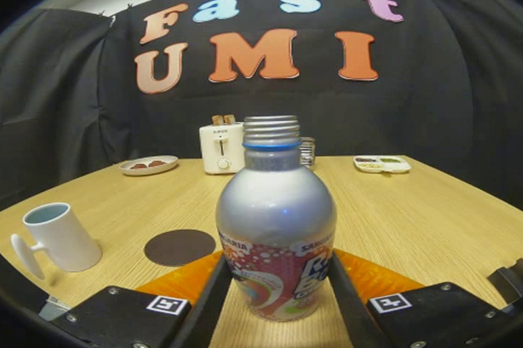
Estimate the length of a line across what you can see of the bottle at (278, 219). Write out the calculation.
Actual size ≈ 6.1 cm
Edges: (216, 219), (335, 219)
Size in the image = 335 − 216 = 119 px
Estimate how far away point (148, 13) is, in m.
0.87
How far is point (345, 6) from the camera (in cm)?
74.1
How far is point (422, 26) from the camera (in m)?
0.69
